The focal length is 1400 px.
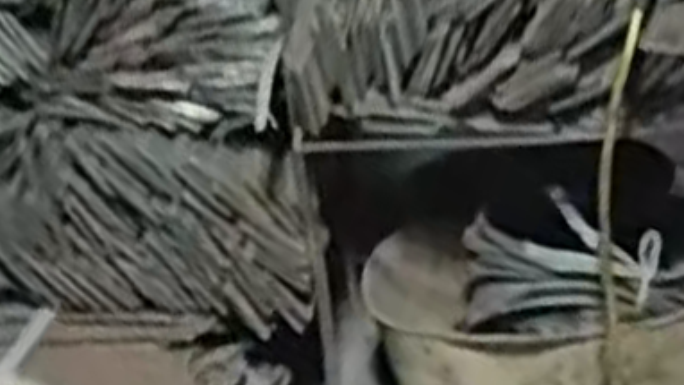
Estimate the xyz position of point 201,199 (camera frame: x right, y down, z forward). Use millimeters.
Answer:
(-110, 6, 1122)

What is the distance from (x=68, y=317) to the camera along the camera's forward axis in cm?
117.7

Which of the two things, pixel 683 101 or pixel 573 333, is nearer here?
pixel 683 101

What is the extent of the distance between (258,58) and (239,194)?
12.0 cm

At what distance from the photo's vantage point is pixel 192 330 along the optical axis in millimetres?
1179

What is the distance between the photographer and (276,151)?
1.128 meters

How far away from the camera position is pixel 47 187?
114.0 cm

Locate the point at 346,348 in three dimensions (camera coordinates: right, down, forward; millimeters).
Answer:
(4, 143, 1289)

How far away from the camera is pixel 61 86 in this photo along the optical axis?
112.3 cm

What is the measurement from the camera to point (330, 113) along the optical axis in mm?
1071

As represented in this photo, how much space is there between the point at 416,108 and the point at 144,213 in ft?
0.789

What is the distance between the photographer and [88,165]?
113.0 centimetres

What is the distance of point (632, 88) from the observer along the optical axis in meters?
0.965

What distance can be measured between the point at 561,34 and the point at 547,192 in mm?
202

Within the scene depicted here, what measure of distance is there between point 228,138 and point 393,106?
0.149 metres

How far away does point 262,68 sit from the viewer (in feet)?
3.610

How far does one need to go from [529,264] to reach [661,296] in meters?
0.110

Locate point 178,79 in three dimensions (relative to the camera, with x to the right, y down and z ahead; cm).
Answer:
(-12.7, -8.8, 111.3)

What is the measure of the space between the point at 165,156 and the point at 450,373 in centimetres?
29.1
